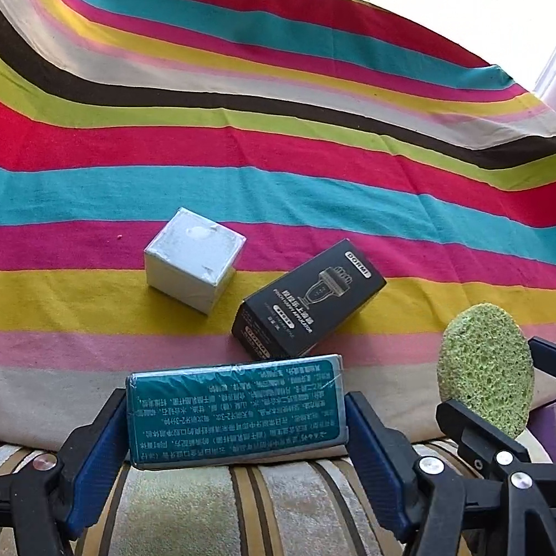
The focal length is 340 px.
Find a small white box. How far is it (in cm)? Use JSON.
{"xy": [188, 261], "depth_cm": 18.0}
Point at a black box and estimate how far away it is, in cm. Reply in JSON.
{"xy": [284, 319], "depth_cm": 16.6}
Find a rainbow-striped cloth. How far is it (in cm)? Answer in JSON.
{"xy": [83, 106], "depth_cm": 29.4}
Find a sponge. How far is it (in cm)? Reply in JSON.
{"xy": [484, 364], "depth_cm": 13.7}
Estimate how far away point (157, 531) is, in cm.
11.2
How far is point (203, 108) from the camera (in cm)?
32.3
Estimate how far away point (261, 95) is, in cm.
36.0
